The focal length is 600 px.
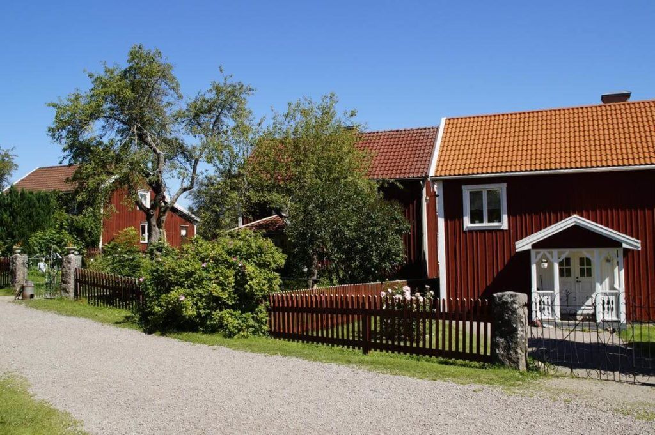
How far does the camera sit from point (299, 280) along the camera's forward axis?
1958 centimetres

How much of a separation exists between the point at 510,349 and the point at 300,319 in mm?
4697

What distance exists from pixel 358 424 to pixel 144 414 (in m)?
2.60

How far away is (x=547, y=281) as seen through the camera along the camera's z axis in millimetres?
19281

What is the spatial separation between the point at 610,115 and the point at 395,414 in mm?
17714

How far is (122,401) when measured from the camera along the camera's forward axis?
7.90 m

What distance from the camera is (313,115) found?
22.0m

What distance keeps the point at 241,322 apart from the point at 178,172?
14.1m

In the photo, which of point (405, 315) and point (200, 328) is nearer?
point (405, 315)

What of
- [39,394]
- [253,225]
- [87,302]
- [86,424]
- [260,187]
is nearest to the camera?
[86,424]

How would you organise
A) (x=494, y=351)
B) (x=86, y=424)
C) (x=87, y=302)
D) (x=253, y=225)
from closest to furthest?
1. (x=86, y=424)
2. (x=494, y=351)
3. (x=87, y=302)
4. (x=253, y=225)

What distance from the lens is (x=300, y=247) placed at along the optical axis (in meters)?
19.3

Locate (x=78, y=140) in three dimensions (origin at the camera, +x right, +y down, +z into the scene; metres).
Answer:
(-10.10, -3.11, 24.50)

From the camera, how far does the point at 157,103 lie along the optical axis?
25.9 metres

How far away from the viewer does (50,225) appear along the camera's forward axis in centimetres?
3030

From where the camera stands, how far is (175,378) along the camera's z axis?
9273 millimetres

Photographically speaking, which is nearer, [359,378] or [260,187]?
[359,378]

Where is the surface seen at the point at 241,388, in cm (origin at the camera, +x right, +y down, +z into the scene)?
(-123, 245, 866)

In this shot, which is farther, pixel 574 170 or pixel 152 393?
pixel 574 170

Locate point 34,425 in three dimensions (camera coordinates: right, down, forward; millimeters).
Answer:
(-3281, 2331, 6773)

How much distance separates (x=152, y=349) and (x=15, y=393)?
3634 mm

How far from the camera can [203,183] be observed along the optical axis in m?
25.5

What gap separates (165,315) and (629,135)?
51.6 feet
